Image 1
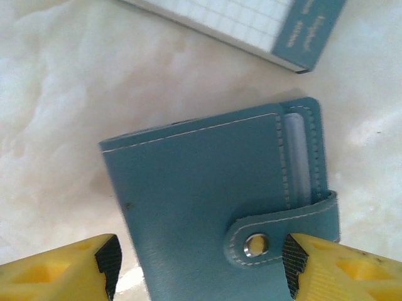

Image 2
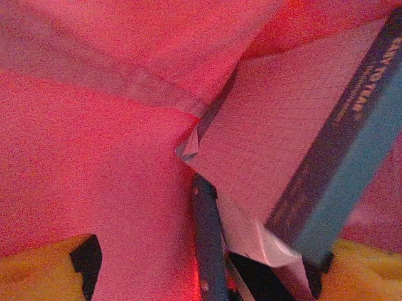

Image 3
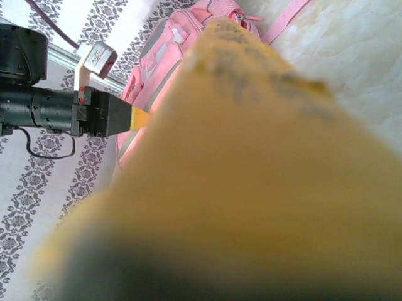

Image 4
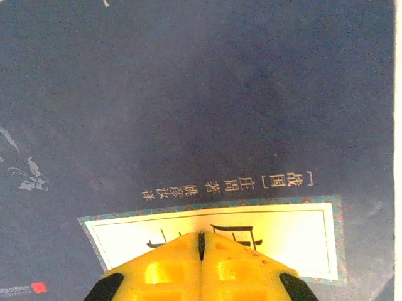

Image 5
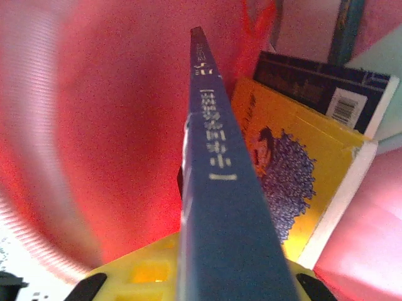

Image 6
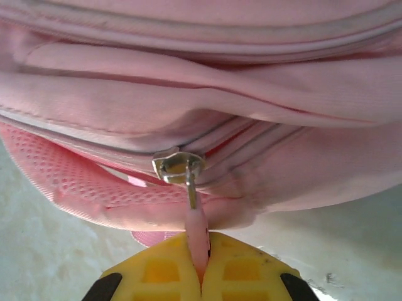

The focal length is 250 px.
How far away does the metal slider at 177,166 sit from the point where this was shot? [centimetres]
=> 8
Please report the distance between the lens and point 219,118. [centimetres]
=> 8
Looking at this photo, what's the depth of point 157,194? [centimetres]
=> 9
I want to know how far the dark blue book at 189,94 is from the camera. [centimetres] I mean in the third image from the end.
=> 8
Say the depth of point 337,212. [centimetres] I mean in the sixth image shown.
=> 14
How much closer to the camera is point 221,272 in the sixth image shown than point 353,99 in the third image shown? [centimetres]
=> 17
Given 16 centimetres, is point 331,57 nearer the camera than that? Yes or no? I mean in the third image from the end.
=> yes
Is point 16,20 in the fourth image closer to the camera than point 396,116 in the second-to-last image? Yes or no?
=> yes
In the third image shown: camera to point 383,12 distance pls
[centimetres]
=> 25
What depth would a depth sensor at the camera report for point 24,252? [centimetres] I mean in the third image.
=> 68
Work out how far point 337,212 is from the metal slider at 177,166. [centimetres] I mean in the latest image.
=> 11
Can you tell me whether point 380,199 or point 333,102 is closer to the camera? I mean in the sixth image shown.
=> point 333,102
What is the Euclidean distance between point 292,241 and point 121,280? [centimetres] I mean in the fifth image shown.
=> 19
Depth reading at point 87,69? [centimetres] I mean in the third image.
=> 33
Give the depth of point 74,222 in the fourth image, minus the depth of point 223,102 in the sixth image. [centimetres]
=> 4
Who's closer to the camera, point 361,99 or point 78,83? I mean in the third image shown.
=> point 361,99
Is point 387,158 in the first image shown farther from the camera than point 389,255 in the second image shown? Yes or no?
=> yes
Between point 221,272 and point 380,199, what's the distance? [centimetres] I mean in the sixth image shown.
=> 11
